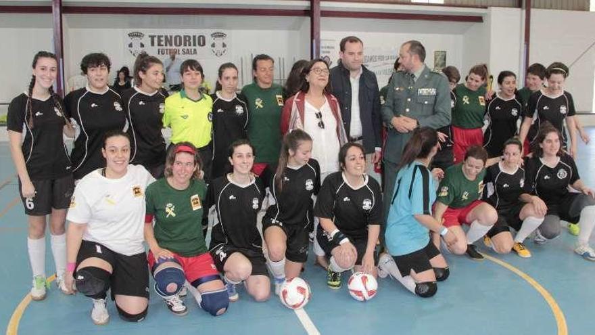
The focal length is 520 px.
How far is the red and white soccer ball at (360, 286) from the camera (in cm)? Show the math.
Endpoints: (347, 286), (378, 286)
Real size ≈ 22.4 cm
Size in pixels = 378 − 347 = 31 px
Depth = focal length × real size ÷ size in pixels = 520 × 22.4 ÷ 31 = 375.7 cm
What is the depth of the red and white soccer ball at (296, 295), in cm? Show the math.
Endpoints: (295, 277), (295, 309)
Real size ≈ 22.5 cm
Size in pixels = 309 − 277 = 32 px
Depth = focal length × real size ÷ size in pixels = 520 × 22.5 ÷ 32 = 365.6 cm
